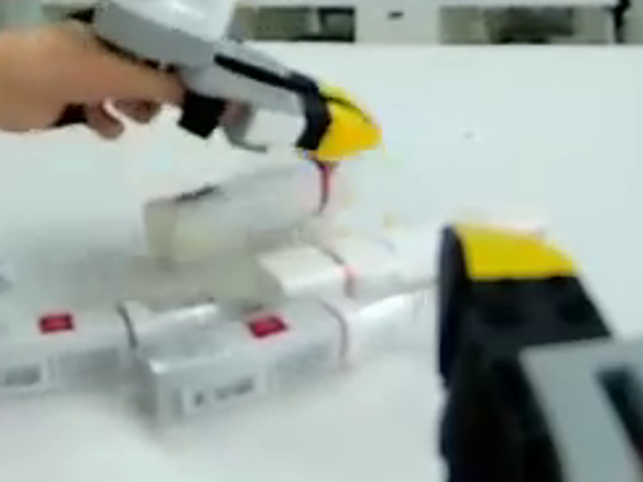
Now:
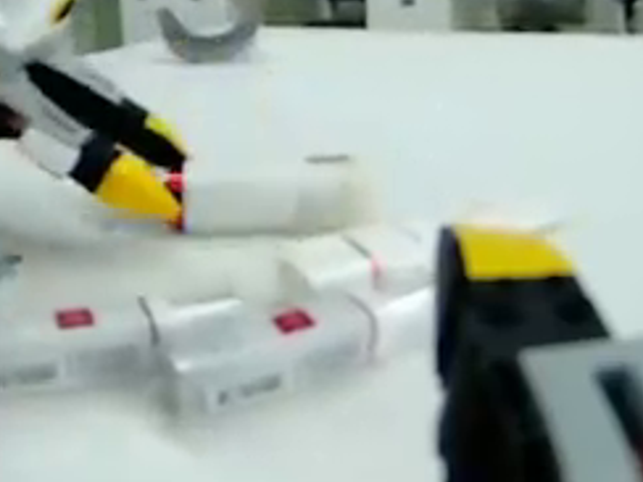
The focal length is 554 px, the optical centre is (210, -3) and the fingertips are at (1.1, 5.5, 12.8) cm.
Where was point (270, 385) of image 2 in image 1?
[242, 389]
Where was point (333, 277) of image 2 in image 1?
[306, 284]
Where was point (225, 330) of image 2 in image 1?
[201, 335]
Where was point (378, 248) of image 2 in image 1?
[351, 256]
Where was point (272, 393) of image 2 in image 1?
[245, 396]
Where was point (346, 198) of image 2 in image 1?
[328, 206]
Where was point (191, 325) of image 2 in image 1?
[168, 329]
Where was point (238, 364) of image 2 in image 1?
[213, 368]
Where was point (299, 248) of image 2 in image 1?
[273, 256]
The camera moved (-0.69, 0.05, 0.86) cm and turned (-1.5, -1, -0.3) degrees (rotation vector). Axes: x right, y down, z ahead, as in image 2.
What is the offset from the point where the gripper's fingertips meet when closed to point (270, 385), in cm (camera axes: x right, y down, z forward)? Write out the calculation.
Match in image 1: (242, 389)
Lens distortion: too large to triangulate
Estimated depth ≈ 16.9 cm
Right of the camera ≈ 2.2 cm
Down from the camera ≈ 14.6 cm
Offset = (right, down, depth) − fingertips = (2.2, 14.6, 16.9) − (1.1, 5.5, 12.8) = (1.1, 9.1, 4.1) cm
Between the fingers? no
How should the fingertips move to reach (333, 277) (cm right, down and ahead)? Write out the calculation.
Match in image 1: (306, 284)
Lens distortion: too large to triangulate
Estimated depth ≈ 22.4 cm
Right of the camera ≈ 5.6 cm
Down from the camera ≈ 12.8 cm
Offset = (right, down, depth) − fingertips = (5.6, 12.8, 22.4) − (1.1, 5.5, 12.8) = (4.5, 7.3, 9.6) cm
Between the fingers? no
